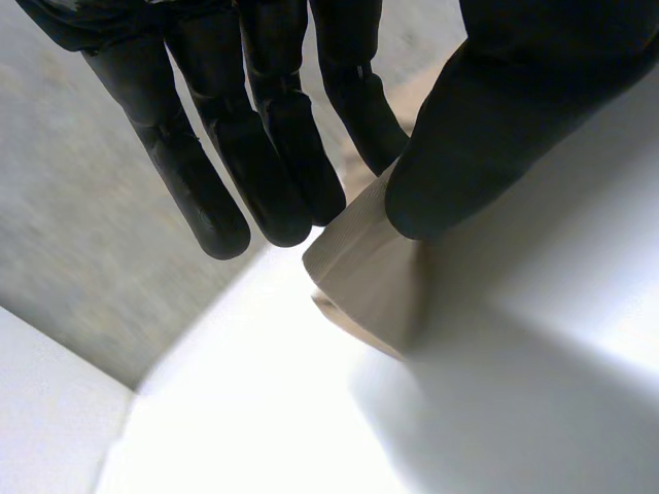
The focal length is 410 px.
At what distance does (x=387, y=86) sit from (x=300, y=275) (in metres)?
0.421

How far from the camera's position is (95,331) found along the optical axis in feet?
2.174

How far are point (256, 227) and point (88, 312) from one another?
306 millimetres

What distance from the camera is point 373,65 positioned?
70.3cm

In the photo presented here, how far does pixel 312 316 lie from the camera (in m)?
0.377

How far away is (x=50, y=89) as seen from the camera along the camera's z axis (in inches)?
22.75

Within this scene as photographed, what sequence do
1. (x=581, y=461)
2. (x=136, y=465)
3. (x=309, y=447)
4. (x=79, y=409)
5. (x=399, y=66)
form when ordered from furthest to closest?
(x=399, y=66) > (x=79, y=409) > (x=136, y=465) > (x=309, y=447) > (x=581, y=461)

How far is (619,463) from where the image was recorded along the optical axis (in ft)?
0.438

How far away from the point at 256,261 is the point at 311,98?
0.294 meters

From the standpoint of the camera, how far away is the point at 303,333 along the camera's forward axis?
0.362 m

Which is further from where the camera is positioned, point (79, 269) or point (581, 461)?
point (79, 269)

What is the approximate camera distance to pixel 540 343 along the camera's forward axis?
184mm

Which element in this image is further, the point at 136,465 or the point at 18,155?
the point at 18,155

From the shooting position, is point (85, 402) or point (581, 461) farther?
point (85, 402)

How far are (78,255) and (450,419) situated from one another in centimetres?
63.8

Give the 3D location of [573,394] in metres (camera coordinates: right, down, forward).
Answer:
(0.096, 0.057, 0.159)

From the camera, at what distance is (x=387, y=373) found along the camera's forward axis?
24.3 centimetres

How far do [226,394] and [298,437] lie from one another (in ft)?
0.506

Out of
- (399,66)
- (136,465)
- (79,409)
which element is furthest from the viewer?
(399,66)

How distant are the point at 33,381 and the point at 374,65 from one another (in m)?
0.704

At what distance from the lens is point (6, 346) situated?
54.6cm

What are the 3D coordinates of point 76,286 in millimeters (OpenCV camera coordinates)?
(-405, 58, 641)

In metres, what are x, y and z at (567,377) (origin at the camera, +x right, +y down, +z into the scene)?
(0.098, 0.052, 0.165)
